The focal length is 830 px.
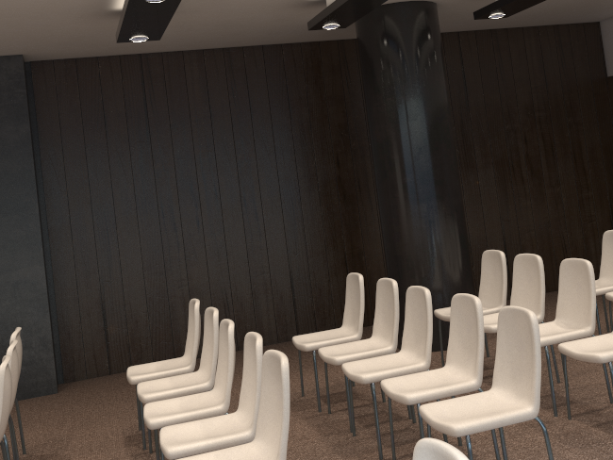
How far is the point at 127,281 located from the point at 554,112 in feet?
17.3

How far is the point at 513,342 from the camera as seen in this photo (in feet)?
13.7

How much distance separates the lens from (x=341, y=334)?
21.1 feet

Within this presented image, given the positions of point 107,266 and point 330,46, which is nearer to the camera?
point 107,266

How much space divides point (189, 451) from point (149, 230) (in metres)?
4.64

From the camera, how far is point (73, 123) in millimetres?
8232

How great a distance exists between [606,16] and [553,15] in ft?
3.19

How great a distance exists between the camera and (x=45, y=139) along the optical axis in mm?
8170

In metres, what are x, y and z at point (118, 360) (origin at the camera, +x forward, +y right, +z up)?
(8.43, -1.85, -1.27)

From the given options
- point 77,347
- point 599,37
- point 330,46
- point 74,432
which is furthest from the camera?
point 599,37

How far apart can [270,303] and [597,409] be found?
4.19m

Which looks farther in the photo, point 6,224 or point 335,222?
point 335,222

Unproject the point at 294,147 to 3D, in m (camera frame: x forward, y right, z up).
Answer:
(8.86, -0.13, 0.89)

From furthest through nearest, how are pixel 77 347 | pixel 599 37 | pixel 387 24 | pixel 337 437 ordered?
pixel 599 37, pixel 77 347, pixel 387 24, pixel 337 437

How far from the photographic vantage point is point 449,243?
294 inches

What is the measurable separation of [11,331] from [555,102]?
6464mm

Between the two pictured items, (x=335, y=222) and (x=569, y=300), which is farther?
(x=335, y=222)

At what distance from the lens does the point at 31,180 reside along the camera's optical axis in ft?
25.5

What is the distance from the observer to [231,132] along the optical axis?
8.67 meters

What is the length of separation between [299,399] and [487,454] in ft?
6.70

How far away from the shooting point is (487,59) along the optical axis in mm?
9471

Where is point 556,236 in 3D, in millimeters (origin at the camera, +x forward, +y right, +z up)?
(9763, 2963, -72)

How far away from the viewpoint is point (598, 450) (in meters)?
4.61
